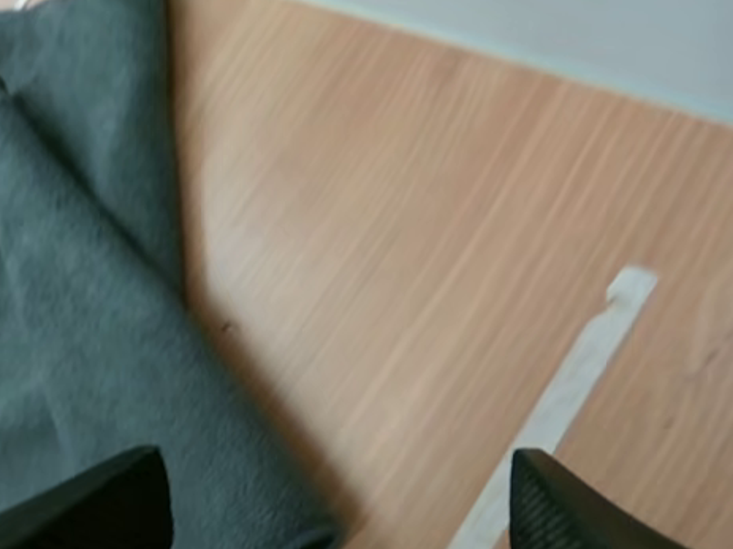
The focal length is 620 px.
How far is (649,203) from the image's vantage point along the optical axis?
0.194 metres

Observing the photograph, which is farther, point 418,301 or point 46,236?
point 46,236

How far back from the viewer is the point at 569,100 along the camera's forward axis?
22.2cm

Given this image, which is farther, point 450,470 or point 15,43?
point 15,43

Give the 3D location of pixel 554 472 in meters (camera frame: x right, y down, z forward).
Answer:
(0.031, 0.033, 0.097)

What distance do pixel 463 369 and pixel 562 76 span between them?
116 millimetres

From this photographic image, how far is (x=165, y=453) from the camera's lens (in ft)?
0.721

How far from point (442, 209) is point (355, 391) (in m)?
0.074

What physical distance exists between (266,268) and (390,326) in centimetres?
6.5

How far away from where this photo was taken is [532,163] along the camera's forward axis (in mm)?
219

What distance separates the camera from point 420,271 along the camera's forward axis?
22.3 cm

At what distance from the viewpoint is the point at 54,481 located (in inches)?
9.99

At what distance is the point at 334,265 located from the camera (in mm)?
241

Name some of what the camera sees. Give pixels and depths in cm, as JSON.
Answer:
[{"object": "tape strip", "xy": [539, 429], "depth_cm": 18.2}, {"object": "towel", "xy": [41, 287], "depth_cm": 28.9}, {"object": "table", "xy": [420, 192], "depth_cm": 23.6}]

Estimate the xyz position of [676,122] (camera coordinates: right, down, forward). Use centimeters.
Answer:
(10.4, -5.1, 20.0)

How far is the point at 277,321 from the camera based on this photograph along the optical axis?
24.3 cm

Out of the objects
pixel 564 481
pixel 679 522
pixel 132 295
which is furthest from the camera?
pixel 132 295

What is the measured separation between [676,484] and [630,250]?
0.073m
